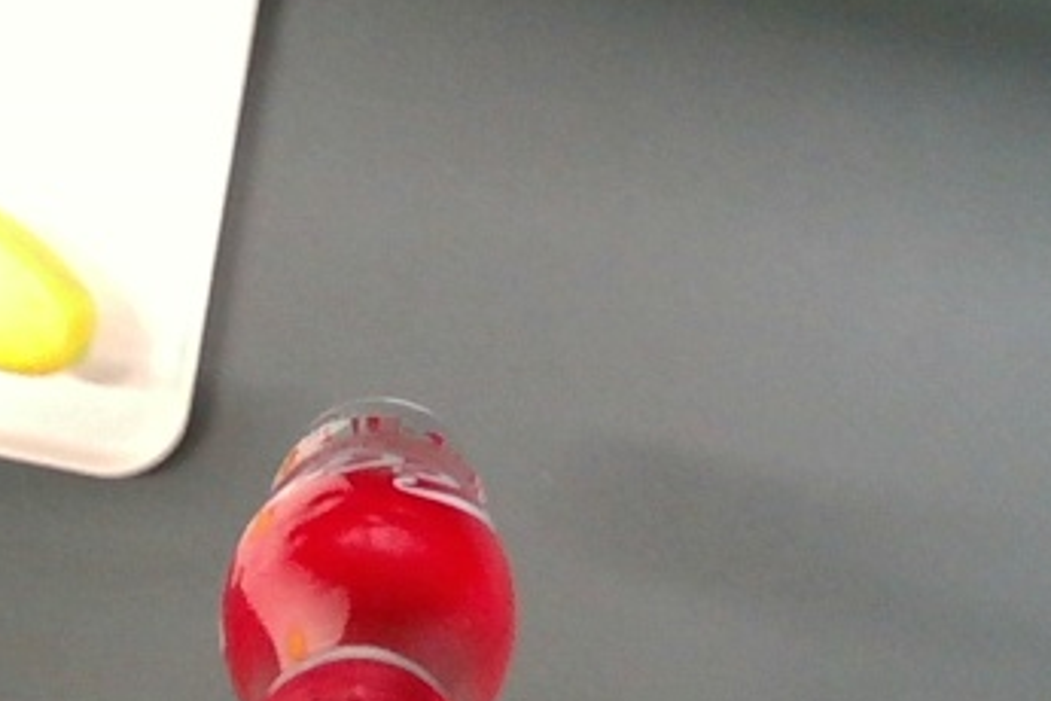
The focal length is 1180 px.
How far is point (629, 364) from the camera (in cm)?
48.9
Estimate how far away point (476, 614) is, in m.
0.18
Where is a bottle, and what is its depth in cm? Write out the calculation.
Position in the image: (367, 598)
Edges: (230, 667), (507, 667)
Size in the image = 507 - 230 = 277 px
Real size ~ 4.2 cm
Depth = focal length * real size / size in the image = 1180 * 4.2 / 277 = 17.9 cm
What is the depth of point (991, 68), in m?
0.47
